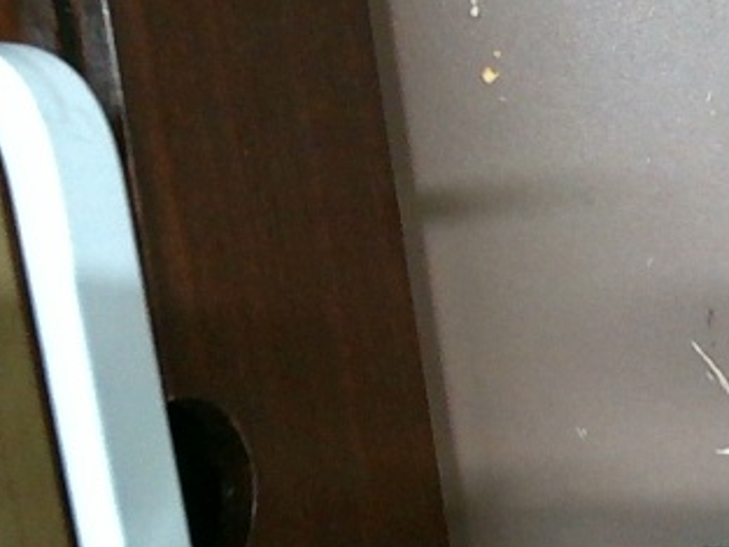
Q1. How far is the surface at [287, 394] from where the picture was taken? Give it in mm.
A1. 204 mm

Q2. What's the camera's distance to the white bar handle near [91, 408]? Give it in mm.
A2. 124 mm

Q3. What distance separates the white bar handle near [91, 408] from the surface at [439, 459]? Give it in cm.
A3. 16.9 cm

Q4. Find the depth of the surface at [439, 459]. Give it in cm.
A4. 27.8 cm

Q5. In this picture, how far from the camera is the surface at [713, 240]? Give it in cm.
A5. 22.4 cm

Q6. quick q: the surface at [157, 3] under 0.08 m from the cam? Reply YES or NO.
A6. NO

